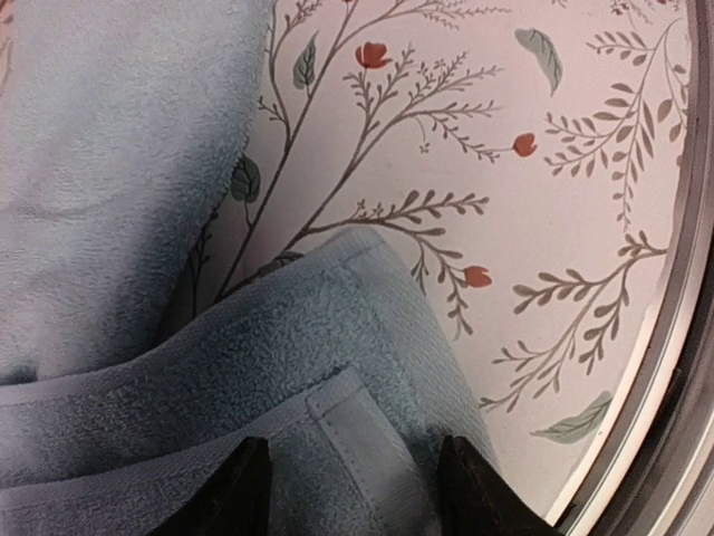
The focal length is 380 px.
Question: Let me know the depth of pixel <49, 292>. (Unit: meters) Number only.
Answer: 0.104

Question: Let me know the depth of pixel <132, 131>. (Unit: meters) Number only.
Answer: 0.110

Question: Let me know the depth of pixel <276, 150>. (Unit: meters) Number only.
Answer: 0.113

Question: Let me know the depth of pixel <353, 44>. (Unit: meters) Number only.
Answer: 0.115

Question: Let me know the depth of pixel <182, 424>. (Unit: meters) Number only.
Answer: 0.094

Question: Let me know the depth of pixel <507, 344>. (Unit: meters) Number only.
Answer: 0.099

